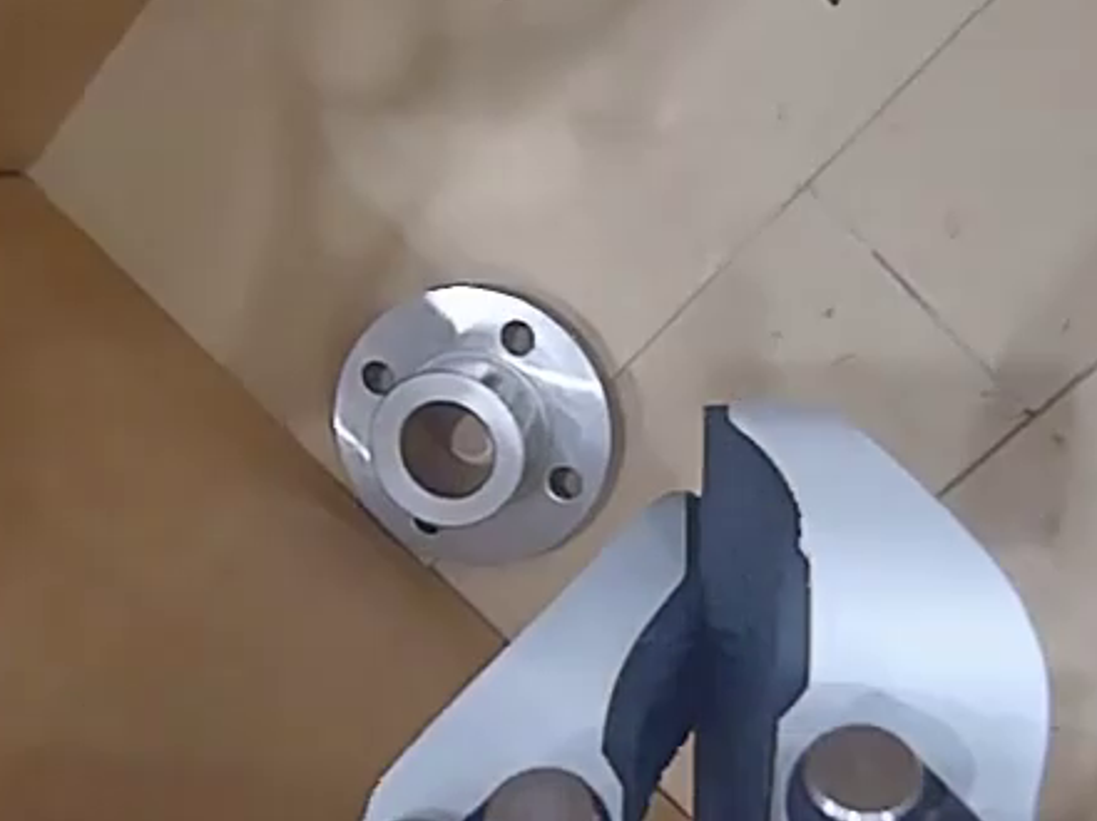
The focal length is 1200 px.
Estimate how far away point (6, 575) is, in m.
0.170
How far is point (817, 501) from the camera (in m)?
0.112
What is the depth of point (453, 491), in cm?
23.8
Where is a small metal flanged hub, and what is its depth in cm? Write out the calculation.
Pixel: (468, 414)
Edges: (334, 422), (613, 422)
Apparent span = 613 - 334 = 279 px
Real span: about 5.6 cm
Distance = focal length * real span / apparent span = 1200 * 5.6 / 279 = 24.1 cm
